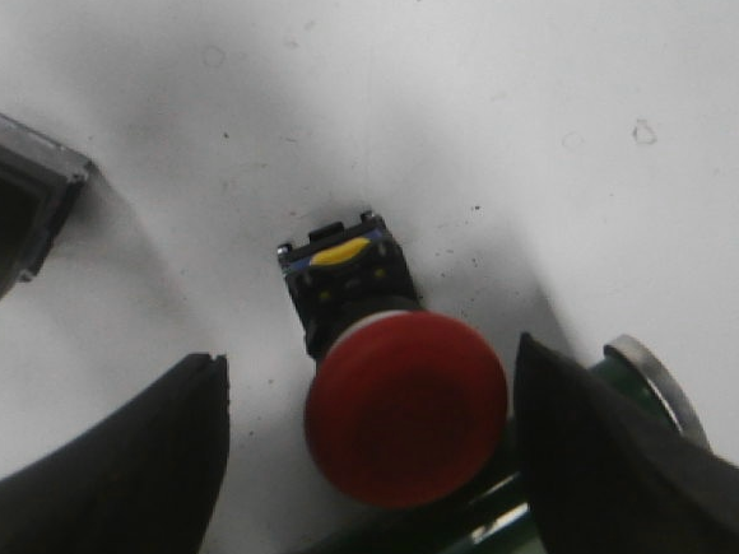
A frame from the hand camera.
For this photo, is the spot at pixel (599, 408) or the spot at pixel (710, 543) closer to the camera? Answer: the spot at pixel (710, 543)
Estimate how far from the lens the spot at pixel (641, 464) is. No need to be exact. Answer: 80 mm
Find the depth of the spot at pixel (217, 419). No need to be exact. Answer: 112 mm
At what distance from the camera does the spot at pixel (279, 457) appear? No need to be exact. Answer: 200 mm
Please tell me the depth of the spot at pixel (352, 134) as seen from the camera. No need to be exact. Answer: 172 mm
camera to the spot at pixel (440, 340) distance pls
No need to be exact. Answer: 113 mm
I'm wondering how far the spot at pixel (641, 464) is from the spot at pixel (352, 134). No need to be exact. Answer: 118 mm
